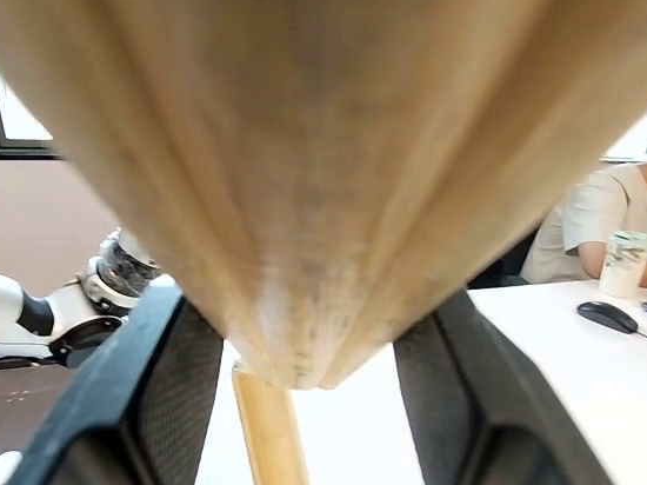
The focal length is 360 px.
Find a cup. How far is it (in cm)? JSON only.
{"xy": [621, 263], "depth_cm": 77.4}
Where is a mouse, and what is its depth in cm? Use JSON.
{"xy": [609, 314], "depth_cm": 67.5}
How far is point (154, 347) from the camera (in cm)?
6.2
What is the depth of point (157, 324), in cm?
6.6
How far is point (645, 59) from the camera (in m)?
0.036
